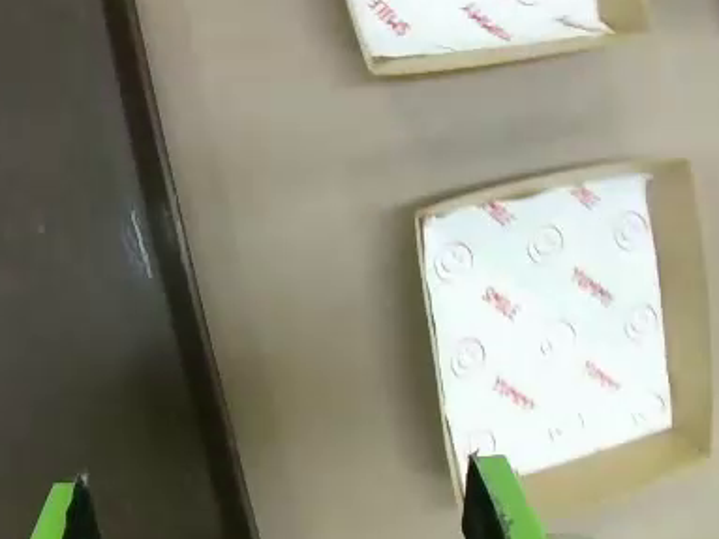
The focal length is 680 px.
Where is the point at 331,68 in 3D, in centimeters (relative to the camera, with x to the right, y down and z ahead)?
(-1.1, -8.6, 28.3)

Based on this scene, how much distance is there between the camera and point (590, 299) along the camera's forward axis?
30.8 centimetres

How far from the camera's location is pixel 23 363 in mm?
278

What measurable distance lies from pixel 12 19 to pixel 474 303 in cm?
24.2

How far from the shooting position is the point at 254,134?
282 mm

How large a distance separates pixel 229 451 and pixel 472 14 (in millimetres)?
221

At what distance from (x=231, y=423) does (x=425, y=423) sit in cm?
8.8

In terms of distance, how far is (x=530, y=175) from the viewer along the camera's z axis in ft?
0.978

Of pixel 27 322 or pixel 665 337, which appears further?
pixel 665 337

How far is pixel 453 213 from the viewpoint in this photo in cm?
28.7

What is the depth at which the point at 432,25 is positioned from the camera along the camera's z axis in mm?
283

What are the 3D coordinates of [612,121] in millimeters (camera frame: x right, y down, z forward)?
(120, -69, 300)

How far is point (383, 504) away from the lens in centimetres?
30.8

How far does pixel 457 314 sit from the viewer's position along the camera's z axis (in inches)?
11.66

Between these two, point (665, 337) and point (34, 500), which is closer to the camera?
point (34, 500)

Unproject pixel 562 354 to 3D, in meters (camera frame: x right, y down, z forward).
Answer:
(0.096, 0.039, 0.310)

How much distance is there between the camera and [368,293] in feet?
0.970

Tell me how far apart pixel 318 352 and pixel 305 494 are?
6.9 cm

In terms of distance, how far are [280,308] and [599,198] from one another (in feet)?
0.508

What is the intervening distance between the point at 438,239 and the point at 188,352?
0.118m
